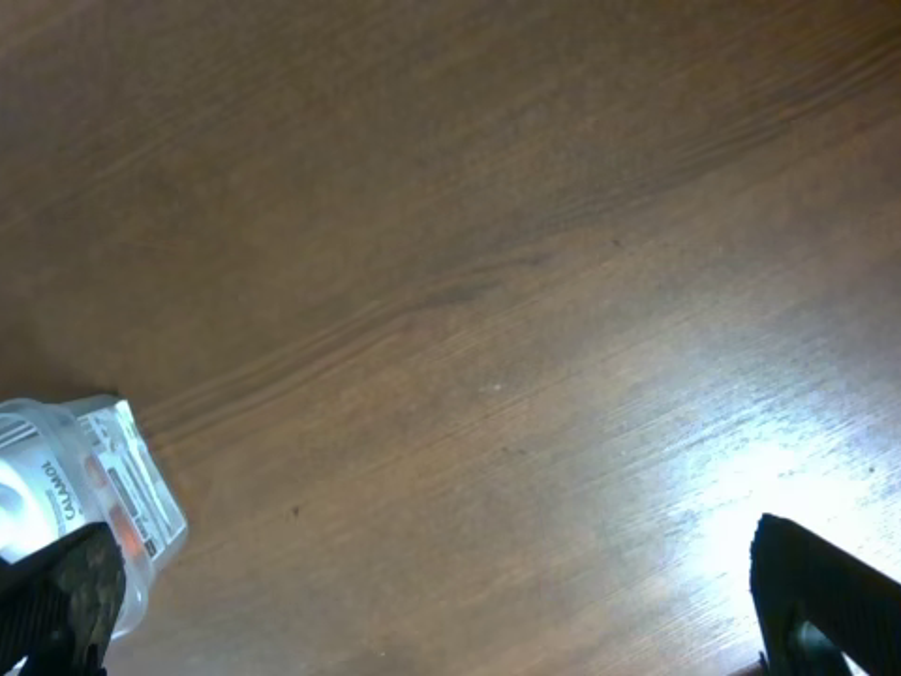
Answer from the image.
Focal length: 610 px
Measured at the fingertips, my distance to the white bottle near 19,513 is 28.8 centimeters.
